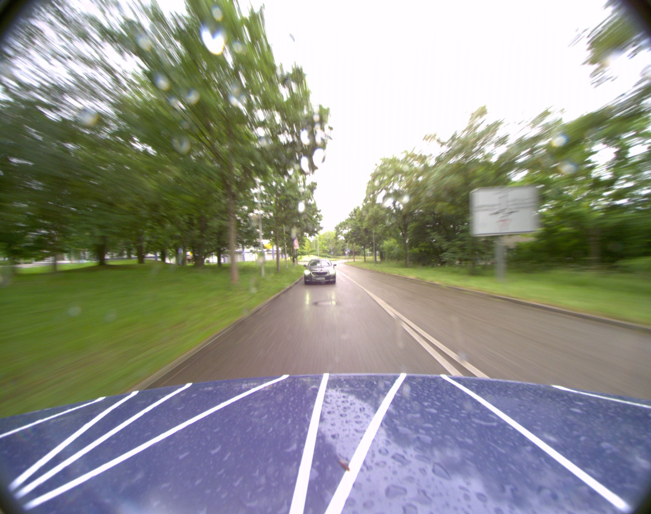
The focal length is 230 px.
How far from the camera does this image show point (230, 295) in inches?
331

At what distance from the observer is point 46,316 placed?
4.69 meters

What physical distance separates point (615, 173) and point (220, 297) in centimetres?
2078

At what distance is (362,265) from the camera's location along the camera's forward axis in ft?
105

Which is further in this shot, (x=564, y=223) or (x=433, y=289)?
(x=564, y=223)

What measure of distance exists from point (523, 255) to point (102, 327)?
88.7ft

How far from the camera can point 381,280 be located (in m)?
14.8

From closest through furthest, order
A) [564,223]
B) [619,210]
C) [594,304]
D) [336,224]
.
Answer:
1. [594,304]
2. [619,210]
3. [564,223]
4. [336,224]

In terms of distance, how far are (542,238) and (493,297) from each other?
18.0 metres

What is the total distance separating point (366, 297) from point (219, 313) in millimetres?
5218

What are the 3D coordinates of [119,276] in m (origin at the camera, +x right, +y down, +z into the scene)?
(-10.73, 0.90, 11.82)

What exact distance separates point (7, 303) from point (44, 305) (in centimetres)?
63

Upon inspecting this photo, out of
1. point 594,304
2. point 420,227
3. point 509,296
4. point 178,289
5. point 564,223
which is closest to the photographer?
point 594,304

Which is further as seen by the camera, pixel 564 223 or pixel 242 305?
pixel 564 223

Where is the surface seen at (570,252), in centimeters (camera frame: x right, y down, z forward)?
(1968, -60, 1845)

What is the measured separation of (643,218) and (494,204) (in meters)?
11.8

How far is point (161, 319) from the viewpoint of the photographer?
222 inches

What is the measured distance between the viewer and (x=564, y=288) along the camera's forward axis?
8.07 meters

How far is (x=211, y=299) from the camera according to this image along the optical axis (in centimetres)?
807

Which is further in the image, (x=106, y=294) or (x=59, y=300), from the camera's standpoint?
(x=106, y=294)

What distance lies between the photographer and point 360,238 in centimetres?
3853

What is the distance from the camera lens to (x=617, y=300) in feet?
19.9

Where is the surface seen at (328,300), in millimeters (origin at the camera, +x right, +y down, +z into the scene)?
(48, 1553, 8798)
